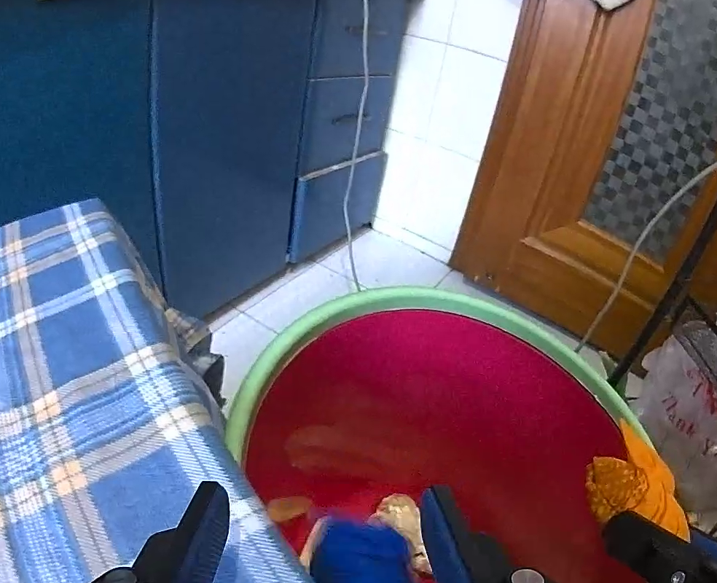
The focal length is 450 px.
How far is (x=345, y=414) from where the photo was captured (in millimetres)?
306

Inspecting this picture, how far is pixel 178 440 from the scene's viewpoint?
0.152 metres

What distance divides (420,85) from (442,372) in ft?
3.519

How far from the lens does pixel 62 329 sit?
188 millimetres

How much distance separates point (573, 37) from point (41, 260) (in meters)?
1.085

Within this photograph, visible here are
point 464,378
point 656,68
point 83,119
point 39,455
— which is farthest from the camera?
point 656,68

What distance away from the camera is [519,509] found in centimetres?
32.0

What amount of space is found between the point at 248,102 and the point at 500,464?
737 millimetres

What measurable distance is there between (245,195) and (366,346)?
2.303ft

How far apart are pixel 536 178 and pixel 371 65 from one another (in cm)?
49.2

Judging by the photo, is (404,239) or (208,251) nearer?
(208,251)

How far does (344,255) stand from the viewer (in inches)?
51.64

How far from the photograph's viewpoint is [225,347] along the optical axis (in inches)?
37.59

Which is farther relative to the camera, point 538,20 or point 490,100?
point 490,100

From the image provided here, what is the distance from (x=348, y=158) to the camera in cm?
117.0

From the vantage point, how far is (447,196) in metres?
1.292

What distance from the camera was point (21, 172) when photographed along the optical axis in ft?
1.497

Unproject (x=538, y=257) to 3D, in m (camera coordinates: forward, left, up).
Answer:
(1.138, -0.479, 0.104)

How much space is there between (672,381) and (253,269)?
2.921 ft

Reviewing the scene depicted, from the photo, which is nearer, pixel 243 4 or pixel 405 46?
pixel 243 4

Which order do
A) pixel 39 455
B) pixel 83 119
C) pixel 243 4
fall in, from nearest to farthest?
pixel 39 455
pixel 83 119
pixel 243 4

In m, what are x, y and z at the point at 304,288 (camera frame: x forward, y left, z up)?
(1.160, 0.140, 0.008)

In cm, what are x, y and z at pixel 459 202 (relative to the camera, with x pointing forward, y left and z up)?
(128.3, -29.5, 26.5)
